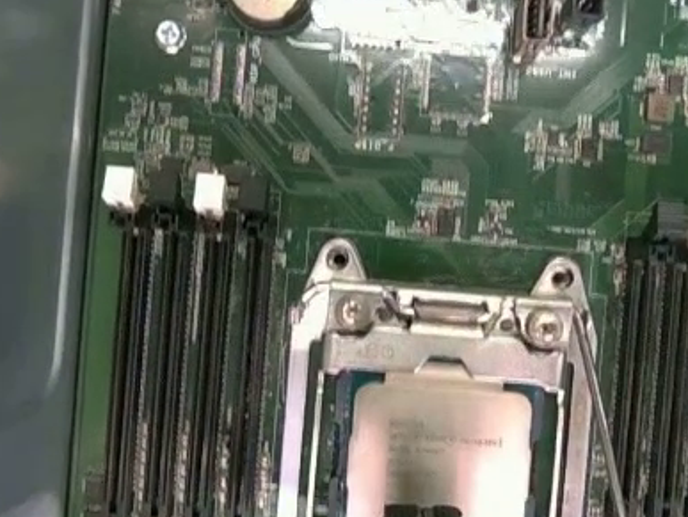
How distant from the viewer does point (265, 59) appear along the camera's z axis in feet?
0.583

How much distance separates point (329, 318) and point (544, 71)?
0.082 meters

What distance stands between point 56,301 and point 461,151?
104 mm

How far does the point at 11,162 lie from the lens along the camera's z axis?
14.7 cm

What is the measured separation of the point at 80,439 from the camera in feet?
0.582

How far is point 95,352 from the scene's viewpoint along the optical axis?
17.7 cm

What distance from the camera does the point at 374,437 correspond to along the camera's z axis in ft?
0.548

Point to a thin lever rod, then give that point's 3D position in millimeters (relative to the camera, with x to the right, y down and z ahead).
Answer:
(608,453), at (66, 48, 171)

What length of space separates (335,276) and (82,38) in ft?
0.275

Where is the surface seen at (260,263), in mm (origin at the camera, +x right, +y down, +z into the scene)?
(-20, 1, 175)

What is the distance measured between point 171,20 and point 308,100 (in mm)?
40

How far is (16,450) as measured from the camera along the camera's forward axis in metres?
0.157

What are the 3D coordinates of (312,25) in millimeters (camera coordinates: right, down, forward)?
(-8, -58, 177)

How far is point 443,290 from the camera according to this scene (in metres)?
0.171

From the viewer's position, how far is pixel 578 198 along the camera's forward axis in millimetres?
174

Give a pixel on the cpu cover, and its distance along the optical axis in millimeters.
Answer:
(438,347), 168 millimeters
